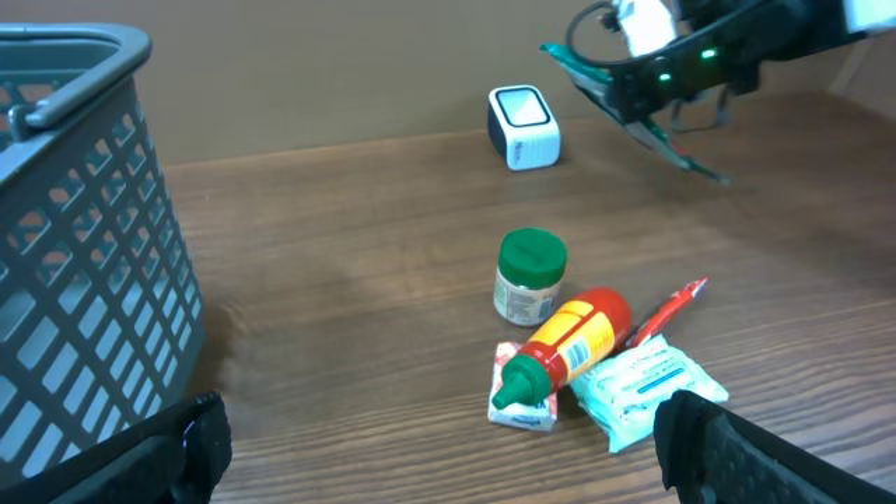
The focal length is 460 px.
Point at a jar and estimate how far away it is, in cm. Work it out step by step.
Position in the image: (534, 249)
Edge pixels: (516, 324), (539, 230)
Size in the image = sqrt((539 - 516)^2 + (324 - 230)^2) = 97 px
Real size: about 10.0 cm
Depth = focal length * real size / size in the image = 460 * 10.0 / 97 = 47.4 cm
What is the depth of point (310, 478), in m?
0.37
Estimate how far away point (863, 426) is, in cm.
39.8
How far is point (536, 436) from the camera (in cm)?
39.3
